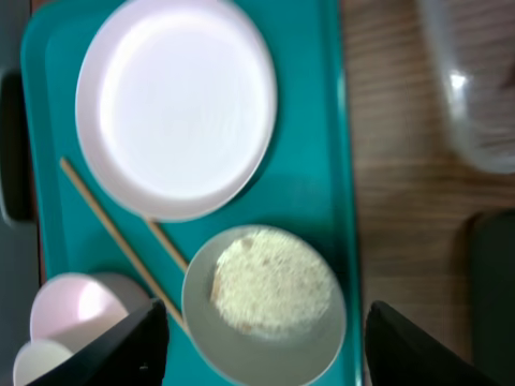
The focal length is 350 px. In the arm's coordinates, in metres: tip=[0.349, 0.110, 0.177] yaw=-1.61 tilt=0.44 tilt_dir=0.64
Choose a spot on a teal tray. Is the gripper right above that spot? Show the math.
Teal tray: at (297, 198)
Where the gripper would land: (333, 216)
Error right in the picture: about -0.029 m
Error up in the picture: about 0.013 m
Picture right, in the arm's axes = (cos(yaw), sin(yaw)) = (cos(-1.61), sin(-1.61)) = (-0.039, -0.999)
Picture up, in the arm's axes = (-sin(yaw), cos(yaw)) = (0.999, -0.039)
Move = error right * picture right + error up * picture up = -0.029 * (-0.039, -0.999) + 0.013 * (0.999, -0.039) = (0.014, 0.028) m
Goal = tip + move = (0.349, 0.110) + (0.014, 0.028) = (0.363, 0.138) m
Distance to move = sqrt(0.014^2 + 0.028^2) = 0.031 m
Lined up (within 0.02 m)? 0.031 >= 0.02, so no
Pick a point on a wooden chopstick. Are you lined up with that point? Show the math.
Wooden chopstick: at (67, 166)
Where the gripper would land: (333, 216)
Error right in the picture: about -0.261 m
Error up in the picture: about 0.036 m
Picture right, in the arm's axes = (cos(yaw), sin(yaw)) = (cos(-1.61), sin(-1.61)) = (-0.039, -0.999)
Picture up, in the arm's axes = (-sin(yaw), cos(yaw)) = (0.999, -0.039)
Move = error right * picture right + error up * picture up = -0.261 * (-0.039, -0.999) + 0.036 * (0.999, -0.039) = (0.046, 0.259) m
Goal = tip + move = (0.349, 0.110) + (0.046, 0.259) = (0.395, 0.369) m
Distance to move = sqrt(0.046^2 + 0.259^2) = 0.263 m
Lined up (within 0.02 m)? 0.263 >= 0.02, so no
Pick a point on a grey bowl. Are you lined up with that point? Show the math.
Grey bowl: at (258, 360)
Where the gripper would land: (333, 216)
Error right in the picture: about -0.051 m
Error up in the picture: about -0.109 m
Picture right, in the arm's axes = (cos(yaw), sin(yaw)) = (cos(-1.61), sin(-1.61)) = (-0.039, -0.999)
Picture up, in the arm's axes = (-sin(yaw), cos(yaw)) = (0.999, -0.039)
Move = error right * picture right + error up * picture up = -0.051 * (-0.039, -0.999) + (-0.109) * (0.999, -0.039) = (-0.107, 0.055) m
Goal = tip + move = (0.349, 0.110) + (-0.107, 0.055) = (0.242, 0.165) m
Distance to move = sqrt((-0.107)^2 + 0.055^2) = 0.120 m
Lined up (within 0.02 m)? 0.120 >= 0.02, so no
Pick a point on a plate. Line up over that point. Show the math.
Plate: at (176, 97)
Where the gripper would land: (333, 216)
Error right in the picture: about -0.135 m
Error up in the picture: about 0.097 m
Picture right, in the arm's axes = (cos(yaw), sin(yaw)) = (cos(-1.61), sin(-1.61)) = (-0.039, -0.999)
Picture up, in the arm's axes = (-sin(yaw), cos(yaw)) = (0.999, -0.039)
Move = error right * picture right + error up * picture up = -0.135 * (-0.039, -0.999) + 0.097 * (0.999, -0.039) = (0.102, 0.131) m
Goal = tip + move = (0.349, 0.110) + (0.102, 0.131) = (0.451, 0.241) m
Distance to move = sqrt(0.102^2 + 0.131^2) = 0.166 m
Lined up before the move (within 0.02 m)? 0.166 >= 0.02, so no
